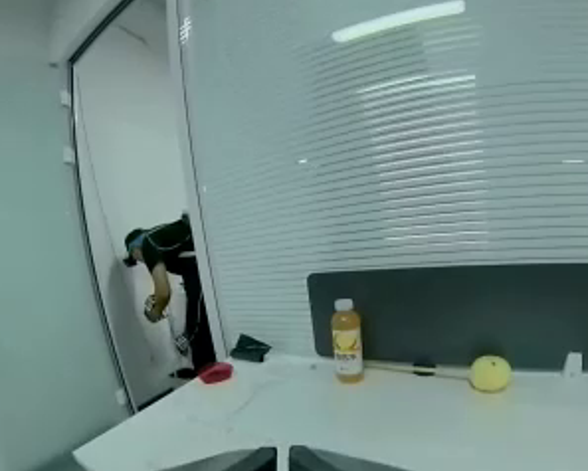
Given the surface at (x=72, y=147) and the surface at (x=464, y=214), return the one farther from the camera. the surface at (x=72, y=147)
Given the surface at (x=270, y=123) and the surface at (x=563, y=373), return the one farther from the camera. the surface at (x=270, y=123)
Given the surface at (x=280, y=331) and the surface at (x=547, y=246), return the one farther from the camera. the surface at (x=280, y=331)
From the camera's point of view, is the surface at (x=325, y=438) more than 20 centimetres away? yes
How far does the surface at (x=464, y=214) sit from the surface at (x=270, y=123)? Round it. 52 centimetres
